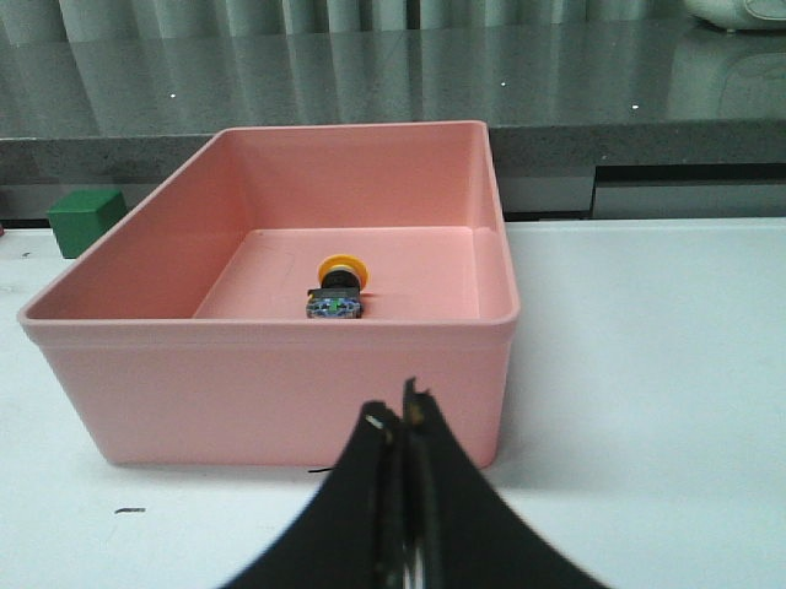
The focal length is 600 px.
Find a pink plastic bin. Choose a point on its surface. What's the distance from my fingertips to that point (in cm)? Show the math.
Where the fingertips would meet: pixel (404, 446), depth ≈ 11.7 cm
Pink plastic bin: pixel (264, 325), depth ≈ 27.7 cm
Forward = object depth − fingertip depth = 27.7 − 11.7 = 16.0 cm
Right of the fingertips ≈ -6.0 cm
Down from the fingertips ≈ -1.1 cm
Total distance = √(forward² + right² + down²) = √(16.0² + (-6.0)² + (-1.1)²) = 17.1 cm
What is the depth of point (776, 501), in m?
0.30
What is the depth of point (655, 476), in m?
0.32
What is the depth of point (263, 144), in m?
0.55
